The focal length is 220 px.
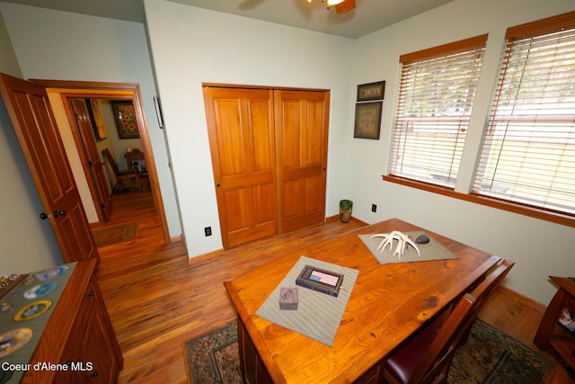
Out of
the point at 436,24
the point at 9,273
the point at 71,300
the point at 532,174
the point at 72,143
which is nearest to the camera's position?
the point at 71,300

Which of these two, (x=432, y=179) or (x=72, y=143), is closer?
(x=432, y=179)

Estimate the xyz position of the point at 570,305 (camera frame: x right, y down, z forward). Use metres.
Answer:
(1.80, 0.72, 1.39)

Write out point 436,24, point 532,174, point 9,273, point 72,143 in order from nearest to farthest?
1. point 9,273
2. point 532,174
3. point 436,24
4. point 72,143

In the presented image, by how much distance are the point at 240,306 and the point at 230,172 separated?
5.97 feet

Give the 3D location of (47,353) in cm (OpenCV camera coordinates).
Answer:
(-84, 57, 76)

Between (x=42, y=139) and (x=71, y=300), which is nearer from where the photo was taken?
(x=71, y=300)

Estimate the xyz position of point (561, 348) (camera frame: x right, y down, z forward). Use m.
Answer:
(1.79, 1.02, 1.43)

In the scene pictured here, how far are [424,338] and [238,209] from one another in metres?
2.18

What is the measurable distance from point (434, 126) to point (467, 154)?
47 cm

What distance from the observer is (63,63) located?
2.16 metres

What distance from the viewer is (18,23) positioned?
6.44 feet

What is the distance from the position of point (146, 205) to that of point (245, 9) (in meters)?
3.86

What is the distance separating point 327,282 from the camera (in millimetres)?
1145

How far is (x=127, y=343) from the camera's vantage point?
1.66 meters

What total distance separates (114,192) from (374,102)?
574 centimetres

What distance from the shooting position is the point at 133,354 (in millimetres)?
1580

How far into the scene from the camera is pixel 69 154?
315cm

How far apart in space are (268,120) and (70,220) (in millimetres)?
2255

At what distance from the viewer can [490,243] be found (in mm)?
2072

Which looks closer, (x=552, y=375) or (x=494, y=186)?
(x=552, y=375)

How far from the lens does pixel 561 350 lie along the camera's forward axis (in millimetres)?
1416

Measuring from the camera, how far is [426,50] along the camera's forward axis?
228 centimetres
